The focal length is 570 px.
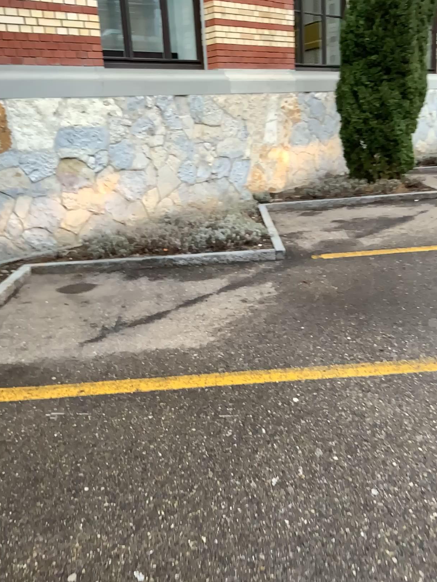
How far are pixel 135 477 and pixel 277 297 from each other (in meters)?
2.15

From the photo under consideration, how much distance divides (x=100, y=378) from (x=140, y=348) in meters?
0.40

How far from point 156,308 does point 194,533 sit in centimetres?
231

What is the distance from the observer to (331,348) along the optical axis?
3217 millimetres

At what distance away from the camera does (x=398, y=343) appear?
10.5 feet

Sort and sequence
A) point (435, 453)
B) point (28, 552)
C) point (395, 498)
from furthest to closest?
point (435, 453) > point (395, 498) > point (28, 552)

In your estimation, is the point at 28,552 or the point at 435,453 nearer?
the point at 28,552

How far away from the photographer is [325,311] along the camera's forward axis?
3.78 m

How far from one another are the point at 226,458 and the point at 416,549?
31.4 inches

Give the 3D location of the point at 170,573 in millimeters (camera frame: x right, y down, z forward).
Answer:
(-148, 867, 1730)

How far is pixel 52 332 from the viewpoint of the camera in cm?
375

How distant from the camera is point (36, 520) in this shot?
2009 millimetres

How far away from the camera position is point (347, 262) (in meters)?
4.82

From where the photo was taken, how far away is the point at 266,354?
3227 millimetres

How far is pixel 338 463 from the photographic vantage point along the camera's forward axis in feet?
7.20

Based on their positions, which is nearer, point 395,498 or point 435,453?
point 395,498

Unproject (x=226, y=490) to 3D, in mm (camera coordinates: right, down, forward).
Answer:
(30, 740, 2097)

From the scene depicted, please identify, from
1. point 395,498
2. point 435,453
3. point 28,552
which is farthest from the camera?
point 435,453

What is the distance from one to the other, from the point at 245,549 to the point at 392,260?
11.3 feet

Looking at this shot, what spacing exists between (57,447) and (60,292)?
2.28m

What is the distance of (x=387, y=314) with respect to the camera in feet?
12.0

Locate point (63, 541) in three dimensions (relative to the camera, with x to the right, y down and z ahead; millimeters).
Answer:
(-523, 845, 1898)

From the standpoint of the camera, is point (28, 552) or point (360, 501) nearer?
point (28, 552)
